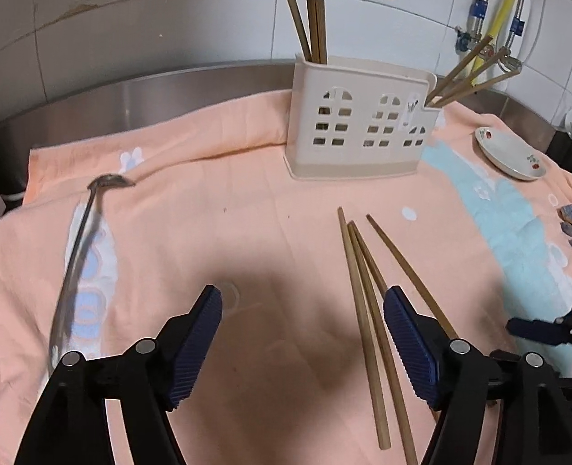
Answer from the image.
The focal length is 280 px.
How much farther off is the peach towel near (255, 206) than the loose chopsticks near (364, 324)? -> The peach towel near (255, 206) is 8.2 cm farther back.
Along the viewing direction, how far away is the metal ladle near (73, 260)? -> I'd say 20.6 cm.
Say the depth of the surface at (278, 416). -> About 16.0 cm from the camera.
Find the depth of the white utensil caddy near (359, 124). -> The depth is 28.7 cm.
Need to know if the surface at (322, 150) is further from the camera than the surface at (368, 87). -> yes
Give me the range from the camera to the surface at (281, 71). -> Somewhere near 32.6 cm.
